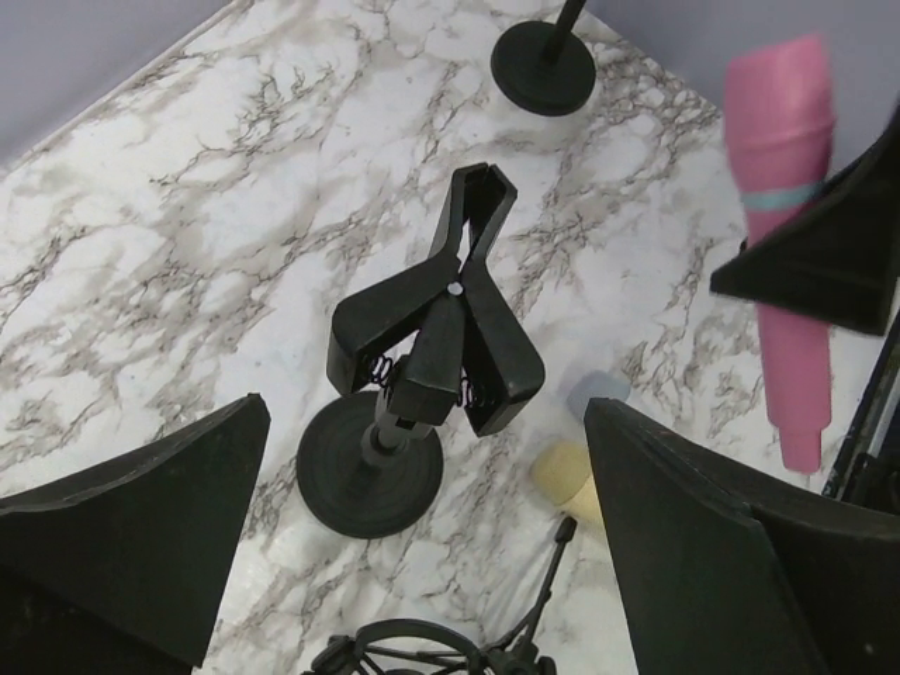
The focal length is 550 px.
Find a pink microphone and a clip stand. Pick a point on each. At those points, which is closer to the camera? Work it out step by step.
Pink microphone: pixel (779, 116), depth ≈ 23.6 cm
Clip stand: pixel (370, 456), depth ≈ 29.4 cm
Compare the depths: 23.6 < 29.4
Closer to the camera: pink microphone
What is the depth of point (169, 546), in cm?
9.8
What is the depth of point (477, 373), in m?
0.14
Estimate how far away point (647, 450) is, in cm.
10.4
